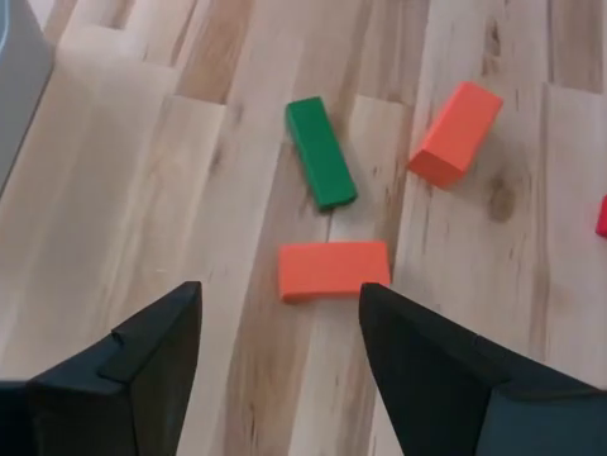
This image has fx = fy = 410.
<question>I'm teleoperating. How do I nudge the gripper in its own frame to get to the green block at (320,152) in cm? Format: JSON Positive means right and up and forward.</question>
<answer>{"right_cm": 3.4, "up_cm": 1.3, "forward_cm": 17.0}</answer>
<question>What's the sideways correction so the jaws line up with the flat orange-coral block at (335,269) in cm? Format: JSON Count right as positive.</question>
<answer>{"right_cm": 3.7}</answer>
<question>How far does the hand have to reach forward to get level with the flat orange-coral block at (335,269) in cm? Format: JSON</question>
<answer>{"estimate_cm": 11.2}</answer>
